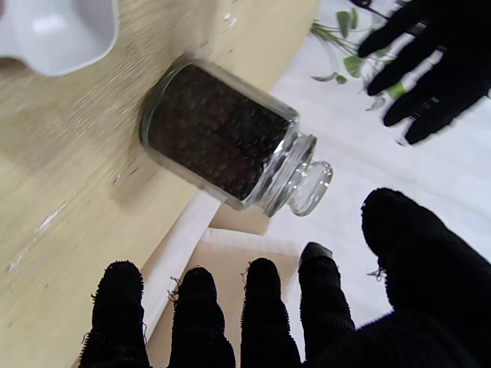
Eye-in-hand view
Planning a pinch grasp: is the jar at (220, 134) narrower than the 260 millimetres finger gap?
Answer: yep
